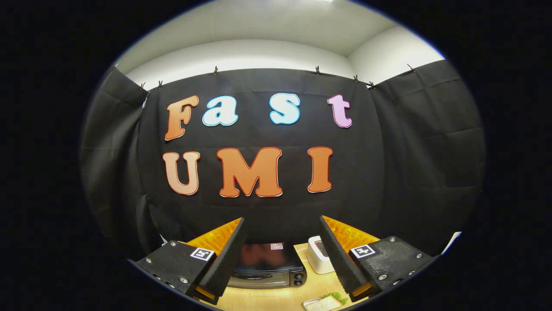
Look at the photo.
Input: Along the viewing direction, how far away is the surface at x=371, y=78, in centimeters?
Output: Roughly 100 centimeters.
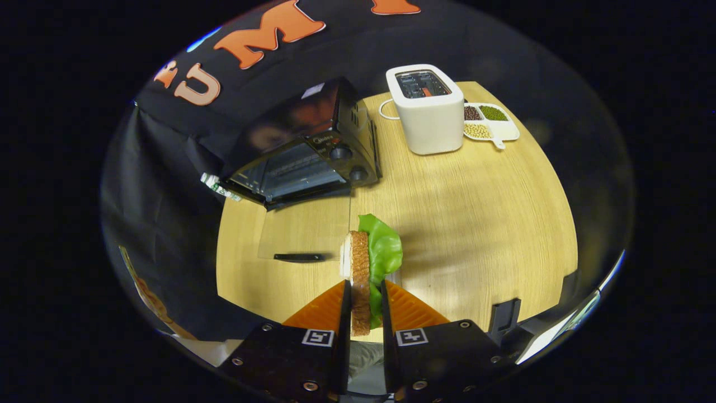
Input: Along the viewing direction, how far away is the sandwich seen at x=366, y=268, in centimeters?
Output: Roughly 13 centimeters.
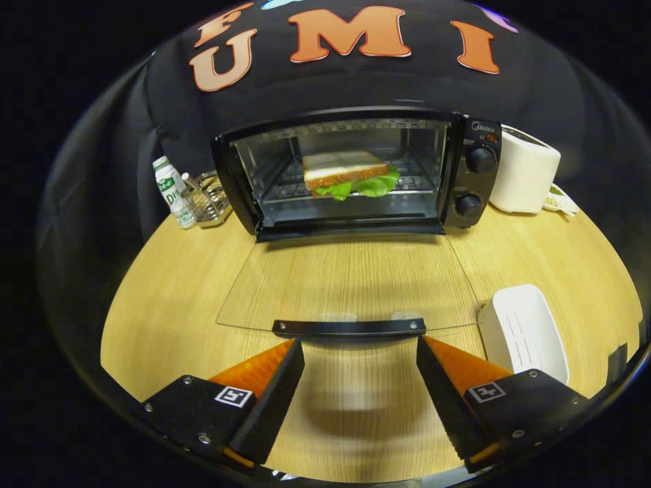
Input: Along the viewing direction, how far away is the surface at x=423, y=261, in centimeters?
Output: Roughly 25 centimeters.
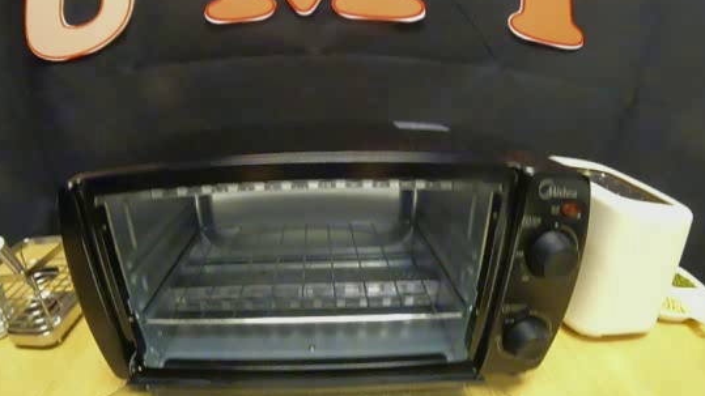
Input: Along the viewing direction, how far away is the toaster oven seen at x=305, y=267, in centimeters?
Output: Roughly 41 centimeters.
